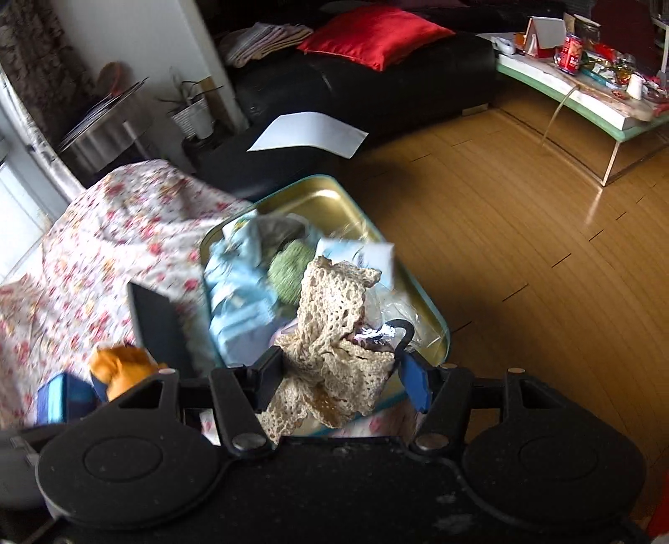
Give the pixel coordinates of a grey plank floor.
not in frame
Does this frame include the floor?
yes
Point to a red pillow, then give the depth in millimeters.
(372, 34), 791 mm
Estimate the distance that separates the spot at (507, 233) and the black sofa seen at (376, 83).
594 mm
